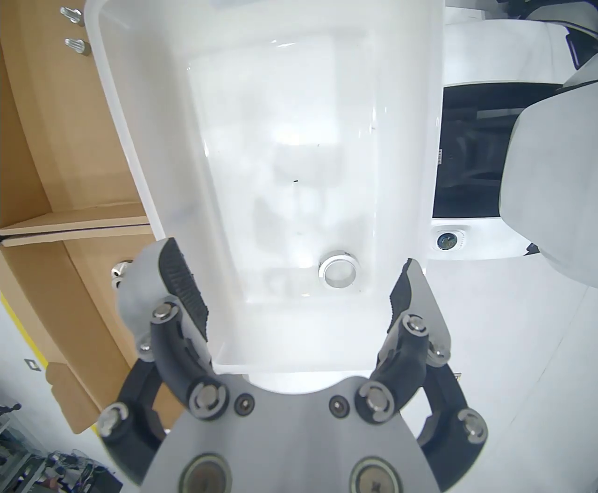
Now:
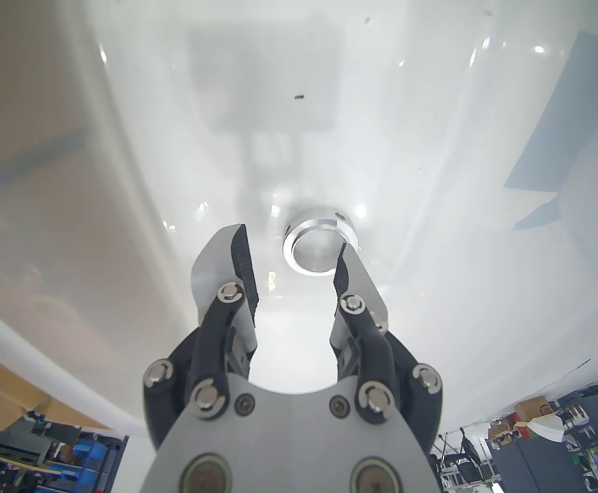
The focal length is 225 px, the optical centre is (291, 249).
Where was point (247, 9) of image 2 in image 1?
[268, 149]
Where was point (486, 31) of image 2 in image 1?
[376, 135]
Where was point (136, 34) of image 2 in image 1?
[224, 162]
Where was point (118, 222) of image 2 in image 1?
[208, 246]
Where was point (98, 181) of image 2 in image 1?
[202, 225]
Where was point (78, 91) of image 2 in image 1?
[198, 186]
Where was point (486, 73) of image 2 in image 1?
[382, 153]
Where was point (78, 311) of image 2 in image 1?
hidden
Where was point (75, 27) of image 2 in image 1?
[199, 160]
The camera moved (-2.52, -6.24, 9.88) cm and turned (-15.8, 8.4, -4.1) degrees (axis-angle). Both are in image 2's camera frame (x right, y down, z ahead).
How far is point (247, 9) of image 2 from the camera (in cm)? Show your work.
Same point in image 1: (268, 149)
Lens distortion: too large to triangulate
Depth ≈ 8.4 cm
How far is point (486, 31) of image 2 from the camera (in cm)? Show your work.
Same point in image 1: (376, 135)
Lens distortion: too large to triangulate
Depth ≈ 8.7 cm
